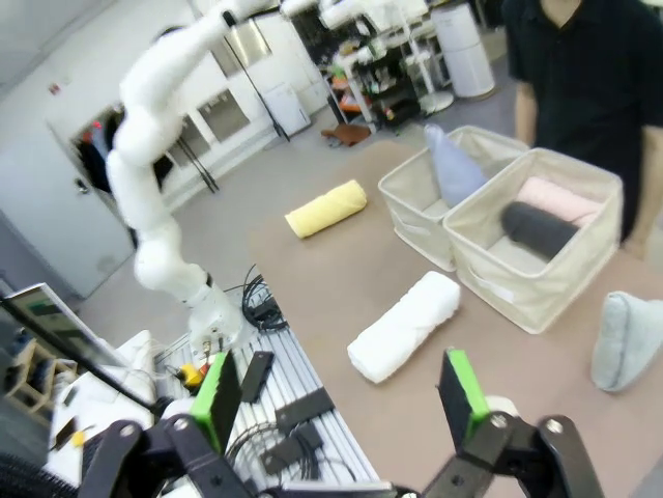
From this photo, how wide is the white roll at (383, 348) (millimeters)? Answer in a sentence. The span of the white roll at (383, 348) from edge to edge is 78 mm.
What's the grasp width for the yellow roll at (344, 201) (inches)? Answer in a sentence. Side to side, the width of the yellow roll at (344, 201) is about 3.2 in.
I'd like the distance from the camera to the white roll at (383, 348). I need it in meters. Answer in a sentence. The camera sees the white roll at (383, 348) at a depth of 0.595 m.
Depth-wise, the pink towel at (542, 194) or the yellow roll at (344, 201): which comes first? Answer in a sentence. Between the pink towel at (542, 194) and the yellow roll at (344, 201), the one more in the foreground is the pink towel.
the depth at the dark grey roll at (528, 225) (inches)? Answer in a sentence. The range from the camera to the dark grey roll at (528, 225) is 25.3 in.
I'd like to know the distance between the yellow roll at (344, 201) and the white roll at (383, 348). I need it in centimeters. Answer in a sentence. The distance separating the yellow roll at (344, 201) and the white roll at (383, 348) is roughly 47.8 cm.
